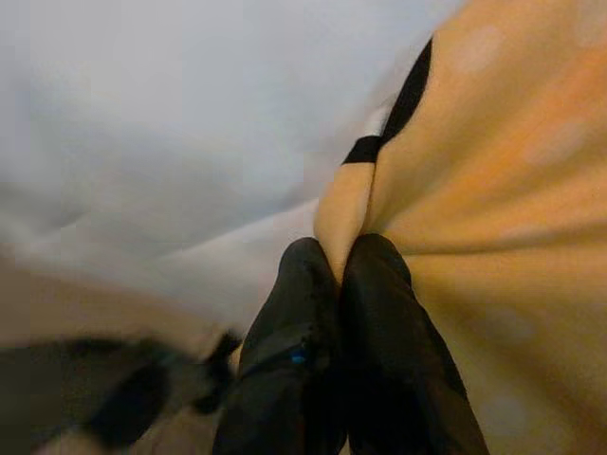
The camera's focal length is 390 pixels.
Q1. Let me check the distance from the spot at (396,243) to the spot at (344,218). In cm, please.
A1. 2.0

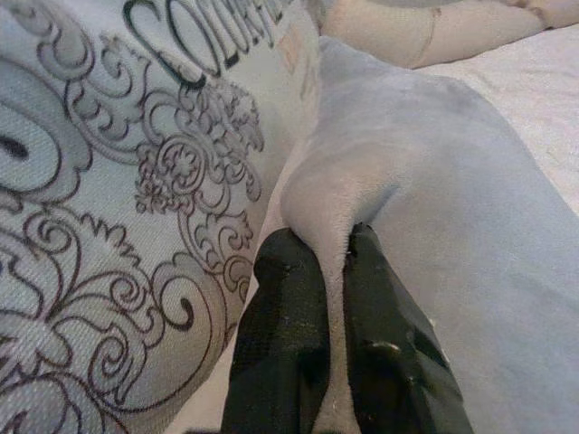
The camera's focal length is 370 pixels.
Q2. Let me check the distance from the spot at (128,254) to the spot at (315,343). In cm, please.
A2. 9.0

